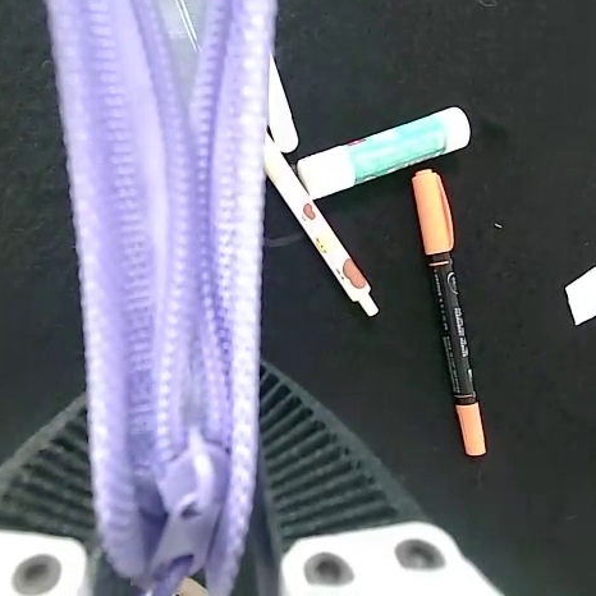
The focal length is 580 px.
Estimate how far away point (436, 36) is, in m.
0.28
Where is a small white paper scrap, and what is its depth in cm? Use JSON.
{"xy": [590, 296], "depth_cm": 29.0}
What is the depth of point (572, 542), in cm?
29.1
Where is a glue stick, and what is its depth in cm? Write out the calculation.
Location: (339, 168)
Edge pixels: (302, 181), (469, 123)
Apparent size = sqrt((469 - 302)^2 + (181 - 123)^2) = 177 px
Physical size ≈ 8.2 cm
Depth = focal length * physical size / apparent size = 580 * 8.2 / 177 = 26.9 cm
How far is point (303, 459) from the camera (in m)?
0.10
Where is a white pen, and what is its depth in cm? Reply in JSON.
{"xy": [303, 206], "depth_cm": 27.1}
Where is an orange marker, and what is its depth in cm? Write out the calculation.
Location: (427, 187)
Edge pixels: (426, 171), (477, 454)
Apparent size = sqrt((477 - 426)^2 + (454 - 171)^2) = 288 px
Physical size ≈ 13.8 cm
Depth = focal length * physical size / apparent size = 580 * 13.8 / 288 = 27.8 cm
